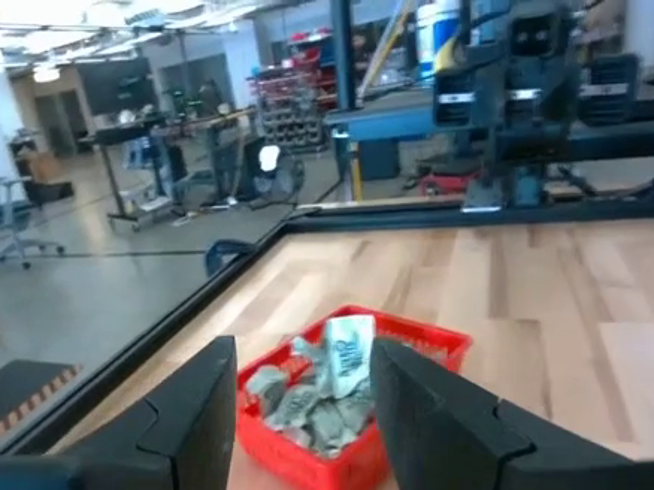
Relative to the jaws and in their own frame, the red basket at [338, 483] is 2.7 centimeters right, 12.0 centimeters down and 8.8 centimeters forward.
